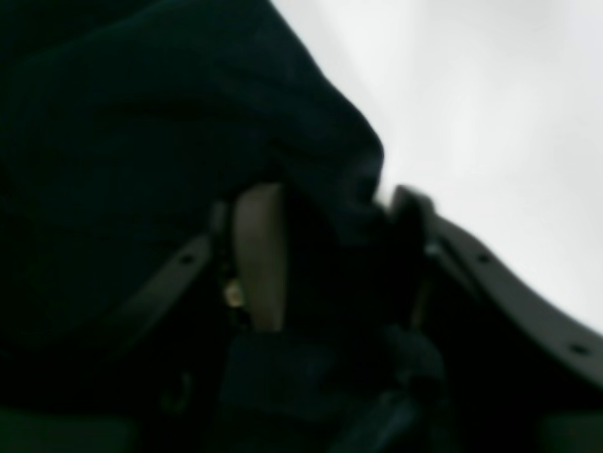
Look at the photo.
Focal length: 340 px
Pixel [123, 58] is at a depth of 12 cm.
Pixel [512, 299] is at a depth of 6 cm.
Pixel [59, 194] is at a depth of 13 cm.
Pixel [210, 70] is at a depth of 12 cm.
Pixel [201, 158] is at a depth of 12 cm.
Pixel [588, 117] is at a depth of 11 cm.
